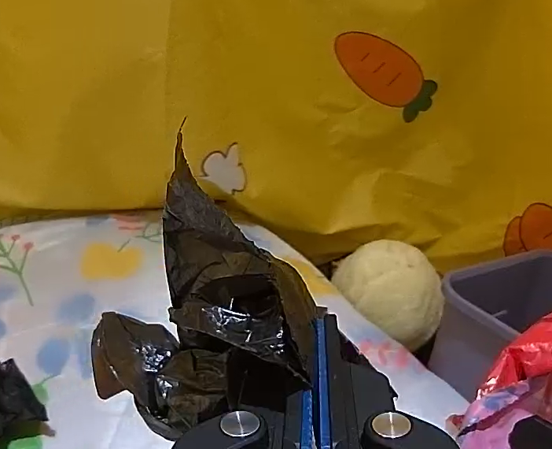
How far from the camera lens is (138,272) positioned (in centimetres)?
43.4

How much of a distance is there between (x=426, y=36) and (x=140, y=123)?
380 mm

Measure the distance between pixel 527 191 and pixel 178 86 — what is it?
0.458 m

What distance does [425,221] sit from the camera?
2.284ft

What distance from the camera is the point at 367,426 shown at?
0.258 ft

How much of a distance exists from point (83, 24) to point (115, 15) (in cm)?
3.1

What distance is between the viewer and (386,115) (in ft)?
2.008

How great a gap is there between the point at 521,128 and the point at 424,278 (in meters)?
0.258

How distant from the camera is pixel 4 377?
256 mm

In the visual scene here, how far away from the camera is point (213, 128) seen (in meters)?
0.458

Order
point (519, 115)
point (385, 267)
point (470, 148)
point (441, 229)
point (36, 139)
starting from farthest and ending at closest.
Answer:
point (441, 229) → point (470, 148) → point (519, 115) → point (385, 267) → point (36, 139)

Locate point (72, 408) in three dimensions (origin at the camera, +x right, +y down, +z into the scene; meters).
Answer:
(-0.144, 0.127, 0.296)

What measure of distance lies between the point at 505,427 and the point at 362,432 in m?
0.090

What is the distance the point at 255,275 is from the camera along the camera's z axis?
108 millimetres

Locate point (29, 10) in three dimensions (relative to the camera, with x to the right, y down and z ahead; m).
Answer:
(-0.232, -0.193, 0.368)

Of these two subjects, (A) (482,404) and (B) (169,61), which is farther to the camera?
(B) (169,61)

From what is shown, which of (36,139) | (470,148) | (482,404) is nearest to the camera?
(482,404)

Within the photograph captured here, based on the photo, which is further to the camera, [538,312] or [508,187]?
[508,187]

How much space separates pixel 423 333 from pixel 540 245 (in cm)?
21.6

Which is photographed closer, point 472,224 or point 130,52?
point 130,52

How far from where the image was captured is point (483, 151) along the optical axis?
63.5cm

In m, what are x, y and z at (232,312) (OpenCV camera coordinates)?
(-0.010, 0.020, 0.108)

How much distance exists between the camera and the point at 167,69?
399 mm
